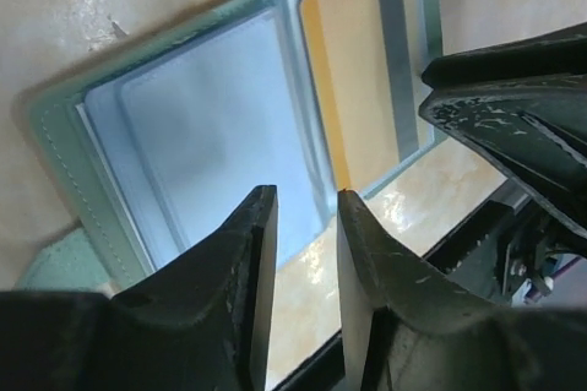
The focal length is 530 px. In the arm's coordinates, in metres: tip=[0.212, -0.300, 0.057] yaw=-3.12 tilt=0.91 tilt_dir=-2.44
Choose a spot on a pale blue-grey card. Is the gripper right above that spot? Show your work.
Pale blue-grey card: at (216, 129)
Where the gripper would land: (231, 170)
Offset right in the picture ≈ -0.005 m
Offset up in the picture ≈ 0.015 m
Picture right, in the arm's axes = (cos(yaw), sin(yaw)) = (cos(-3.12), sin(-3.12)) = (-1.000, -0.022)
Picture up, in the arm's axes = (-sin(yaw), cos(yaw)) = (0.022, -1.000)
Move = offset right × picture right + offset up × picture up = -0.005 × (-1.000, -0.022) + 0.015 × (0.022, -1.000) = (0.005, -0.015) m
Goal = tip + move = (0.212, -0.300) + (0.005, -0.015) = (0.217, -0.315) m
Length of the move = √(0.005² + (-0.015)²) = 0.016 m
Lined up (within 0.02 m)? 0.016 < 0.02, so yes
